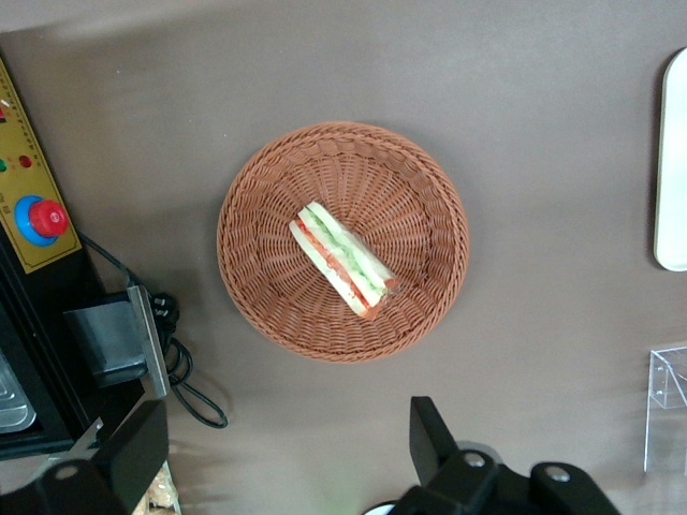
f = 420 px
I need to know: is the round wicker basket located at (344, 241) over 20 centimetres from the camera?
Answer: Yes.
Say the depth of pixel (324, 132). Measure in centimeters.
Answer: 43.9 centimetres.
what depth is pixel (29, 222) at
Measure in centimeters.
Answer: 45.2 centimetres.
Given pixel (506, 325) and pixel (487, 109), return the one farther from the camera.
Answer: Pixel (506, 325).
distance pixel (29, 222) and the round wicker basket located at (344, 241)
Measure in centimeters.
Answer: 34.4 centimetres.
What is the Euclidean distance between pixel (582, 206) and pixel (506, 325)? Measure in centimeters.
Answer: 18.1 centimetres.
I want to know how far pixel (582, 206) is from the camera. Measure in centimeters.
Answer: 50.9 centimetres.
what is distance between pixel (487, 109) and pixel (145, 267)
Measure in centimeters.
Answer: 47.4 centimetres.
